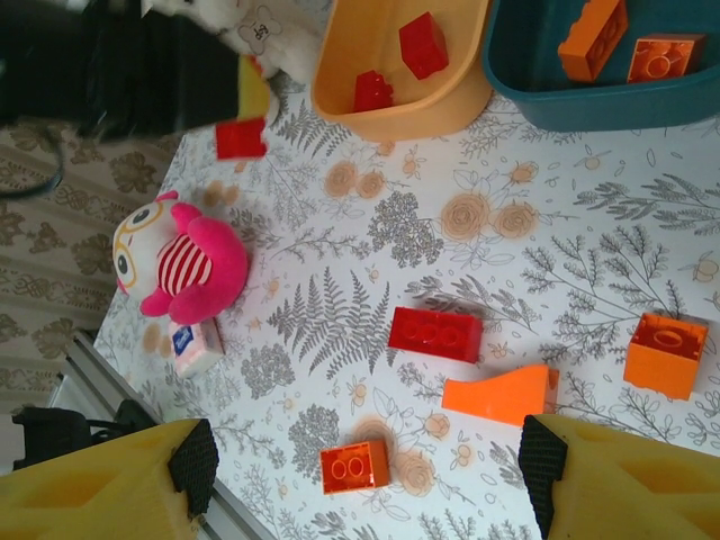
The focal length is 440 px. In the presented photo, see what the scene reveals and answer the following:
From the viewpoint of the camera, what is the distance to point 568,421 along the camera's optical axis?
0.279 ft

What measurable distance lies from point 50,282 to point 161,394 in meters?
0.292

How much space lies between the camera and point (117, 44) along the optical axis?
0.198 m

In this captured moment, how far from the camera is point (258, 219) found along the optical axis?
1.654 feet

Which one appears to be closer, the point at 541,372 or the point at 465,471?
the point at 541,372

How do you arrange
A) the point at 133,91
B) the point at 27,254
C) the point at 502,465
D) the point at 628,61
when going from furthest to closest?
1. the point at 27,254
2. the point at 628,61
3. the point at 502,465
4. the point at 133,91

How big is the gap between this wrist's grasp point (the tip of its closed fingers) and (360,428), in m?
0.277

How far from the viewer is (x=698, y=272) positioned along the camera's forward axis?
25.4cm

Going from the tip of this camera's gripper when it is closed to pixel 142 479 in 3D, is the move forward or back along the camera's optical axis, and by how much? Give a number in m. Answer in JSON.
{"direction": "back", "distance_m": 0.028}

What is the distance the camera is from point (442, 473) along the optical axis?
0.307m

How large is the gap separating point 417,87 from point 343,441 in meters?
0.325

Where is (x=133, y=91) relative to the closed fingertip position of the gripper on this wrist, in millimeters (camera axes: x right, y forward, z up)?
(-113, 118, 122)

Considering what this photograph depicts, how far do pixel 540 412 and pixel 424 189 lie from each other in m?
0.206

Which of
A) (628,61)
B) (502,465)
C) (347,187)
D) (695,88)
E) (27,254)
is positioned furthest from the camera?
(27,254)

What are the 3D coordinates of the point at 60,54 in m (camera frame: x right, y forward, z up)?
(-0.137, 0.196, 0.097)

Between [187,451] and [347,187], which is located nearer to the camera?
[187,451]

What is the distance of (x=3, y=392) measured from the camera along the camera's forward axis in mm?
639

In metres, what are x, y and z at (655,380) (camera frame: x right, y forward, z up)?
(0.159, 0.236, -0.060)

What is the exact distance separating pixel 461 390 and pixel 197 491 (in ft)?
0.731

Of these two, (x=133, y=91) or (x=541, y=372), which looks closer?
(x=133, y=91)

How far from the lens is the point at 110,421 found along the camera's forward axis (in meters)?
0.566

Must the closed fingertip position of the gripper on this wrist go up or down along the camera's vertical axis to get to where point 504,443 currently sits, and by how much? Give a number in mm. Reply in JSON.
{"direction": "down", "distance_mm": 79}

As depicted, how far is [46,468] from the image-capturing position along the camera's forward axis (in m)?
0.068

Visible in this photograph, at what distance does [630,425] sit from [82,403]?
0.672 meters

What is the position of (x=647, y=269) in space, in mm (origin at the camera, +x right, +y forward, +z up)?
(176, 269, 0)

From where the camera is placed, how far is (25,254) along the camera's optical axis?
0.616 meters
